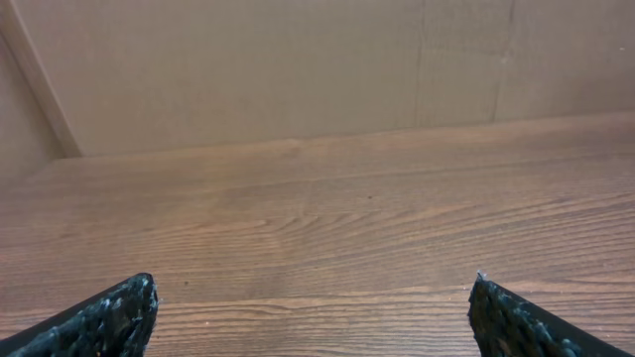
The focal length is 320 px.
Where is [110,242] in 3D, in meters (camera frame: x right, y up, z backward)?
(-0.259, -0.079, -0.398)

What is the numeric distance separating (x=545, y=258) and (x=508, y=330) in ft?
0.964

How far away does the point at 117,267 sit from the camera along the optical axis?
35.8 centimetres

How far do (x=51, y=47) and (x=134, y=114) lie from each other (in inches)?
6.51

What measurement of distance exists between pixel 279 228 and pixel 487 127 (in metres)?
0.437

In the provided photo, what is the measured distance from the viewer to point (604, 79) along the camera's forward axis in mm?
569

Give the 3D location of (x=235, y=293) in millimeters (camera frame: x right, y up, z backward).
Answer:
(-80, -110, -311)

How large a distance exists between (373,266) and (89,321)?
11.14 inches

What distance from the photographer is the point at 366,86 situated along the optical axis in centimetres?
58.1

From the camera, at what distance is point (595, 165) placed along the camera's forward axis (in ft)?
1.460

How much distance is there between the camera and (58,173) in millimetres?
597

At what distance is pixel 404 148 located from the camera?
0.545m

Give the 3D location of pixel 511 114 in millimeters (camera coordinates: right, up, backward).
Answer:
(363, 122, -602)

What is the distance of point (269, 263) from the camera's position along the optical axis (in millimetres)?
341

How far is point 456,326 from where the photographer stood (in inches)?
10.20

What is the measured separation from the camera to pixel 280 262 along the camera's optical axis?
0.341 meters

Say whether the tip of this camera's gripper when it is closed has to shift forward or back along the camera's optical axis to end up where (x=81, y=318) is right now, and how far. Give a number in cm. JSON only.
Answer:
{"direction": "back", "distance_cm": 2.9}

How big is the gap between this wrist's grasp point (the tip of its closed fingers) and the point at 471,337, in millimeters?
216

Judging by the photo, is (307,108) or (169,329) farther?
(307,108)

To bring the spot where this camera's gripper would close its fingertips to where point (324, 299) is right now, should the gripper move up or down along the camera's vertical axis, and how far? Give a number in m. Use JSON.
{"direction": "down", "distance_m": 0.077}

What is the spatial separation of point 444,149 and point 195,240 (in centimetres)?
40.3

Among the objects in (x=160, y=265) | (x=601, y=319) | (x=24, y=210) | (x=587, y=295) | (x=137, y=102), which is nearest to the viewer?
(x=601, y=319)

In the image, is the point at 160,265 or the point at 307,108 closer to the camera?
the point at 160,265

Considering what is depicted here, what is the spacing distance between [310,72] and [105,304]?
21.44 inches

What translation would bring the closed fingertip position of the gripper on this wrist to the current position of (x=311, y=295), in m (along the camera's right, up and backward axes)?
(-0.006, -0.075, -0.206)

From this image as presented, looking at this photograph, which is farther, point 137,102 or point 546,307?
point 137,102

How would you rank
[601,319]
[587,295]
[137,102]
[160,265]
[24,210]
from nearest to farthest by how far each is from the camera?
1. [601,319]
2. [587,295]
3. [160,265]
4. [24,210]
5. [137,102]
